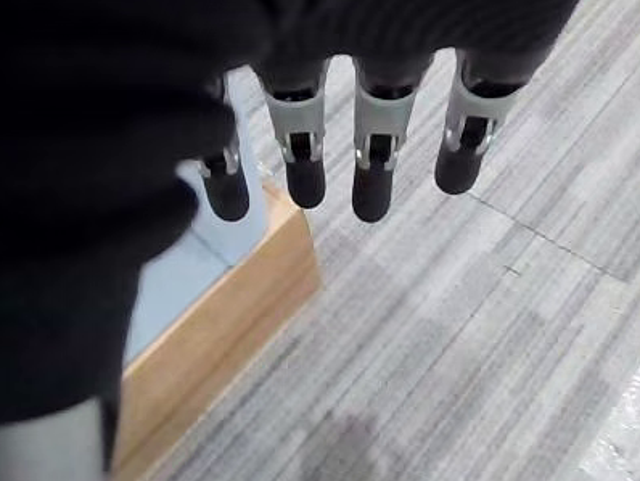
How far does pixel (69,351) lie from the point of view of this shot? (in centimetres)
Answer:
~7.9 cm.
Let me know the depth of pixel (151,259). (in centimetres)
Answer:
~6.2 cm.
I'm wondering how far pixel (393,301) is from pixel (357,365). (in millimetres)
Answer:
~93 mm.
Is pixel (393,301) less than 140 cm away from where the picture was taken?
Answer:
Yep.
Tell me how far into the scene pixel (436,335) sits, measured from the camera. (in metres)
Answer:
~0.613 m.
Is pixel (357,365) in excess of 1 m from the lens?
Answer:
Nope.
